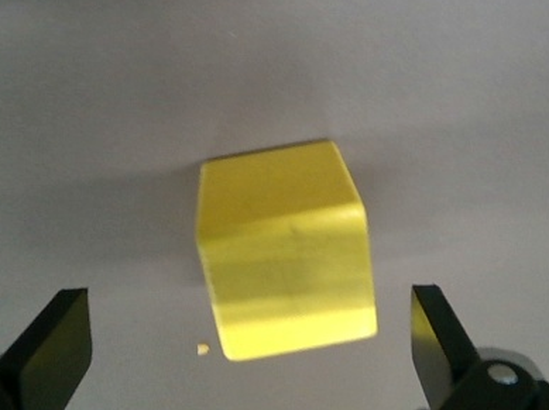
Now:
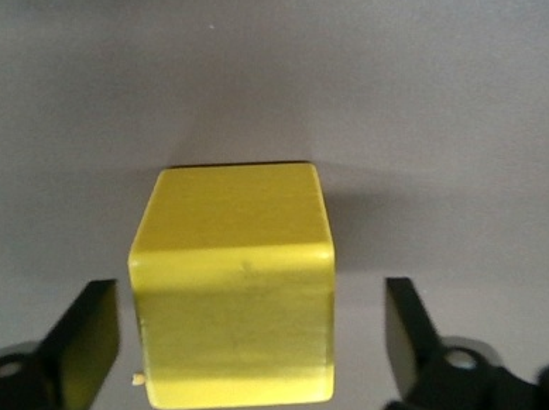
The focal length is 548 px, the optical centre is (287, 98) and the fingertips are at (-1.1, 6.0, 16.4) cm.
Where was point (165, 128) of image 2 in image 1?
[199, 127]
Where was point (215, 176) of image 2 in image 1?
[250, 162]
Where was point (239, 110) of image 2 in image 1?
[263, 102]
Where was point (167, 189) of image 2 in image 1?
[212, 177]
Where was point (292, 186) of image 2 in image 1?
[319, 161]
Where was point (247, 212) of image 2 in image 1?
[285, 187]
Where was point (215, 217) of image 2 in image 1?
[259, 194]
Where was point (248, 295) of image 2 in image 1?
[298, 254]
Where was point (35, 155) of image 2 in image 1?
[87, 163]
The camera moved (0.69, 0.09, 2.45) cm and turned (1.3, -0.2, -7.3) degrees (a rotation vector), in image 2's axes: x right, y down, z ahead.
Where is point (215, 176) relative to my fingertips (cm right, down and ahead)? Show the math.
Same point in image 1: (250, 162)
Lens distortion: small
With the camera's turn undone = (250, 162) rotated by (-1.3, 0.2, 7.3) degrees = (243, 169)
Parallax in x = 243 − 215 = 28 px
Pixels from centre = 243 − 287 = -44 px
Depth = (focal length × move right − pixels from centre × move ahead) / parallax = (548 × 0.69 − (-44) × 2.45) / 28 = (378.12 − (-107.8)) / 28 = 485.92 / 28 = 17.4 cm
Right of the camera = (x − centre x) × depth / focal length = (215 − 287) × 17.4 / 548 = -2.3 cm
Down from the camera = (y − centre y) × depth / focal length = (176 − 98) × 17.4 / 548 = 2.5 cm
Offset = (right, down, depth) − fingertips = (-2.3, 2.5, 17.4) − (-1.1, 6.0, 16.4) = (-1.2, -3.5, 1.0) cm
Between the fingers? no
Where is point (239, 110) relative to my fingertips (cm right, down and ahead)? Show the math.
Same point in image 1: (263, 102)
Lens distortion: small
With the camera's turn undone = (263, 102) rotated by (-1.3, 0.2, 7.3) degrees = (264, 111)
Parallax in x = 264 − 239 = 25 px
Pixels from centre = 264 − 287 = -23 px
Depth = (focal length × move right − pixels from centre × move ahead) / parallax = (548 × 0.69 − (-23) × 2.45) / 25 = (378.12 − (-56.35)) / 25 = 434.47 / 25 = 17.4 cm
Right of the camera = (x − centre x) × depth / focal length = (239 − 287) × 17.4 / 548 = -1.5 cm
Down from the camera = (y − centre y) × depth / focal length = (110 − 98) × 17.4 / 548 = 0.4 cm
Offset = (right, down, depth) − fingertips = (-1.5, 0.4, 17.4) − (-1.1, 6.0, 16.4) = (-0.4, -5.6, 1.0) cm
Between the fingers? no
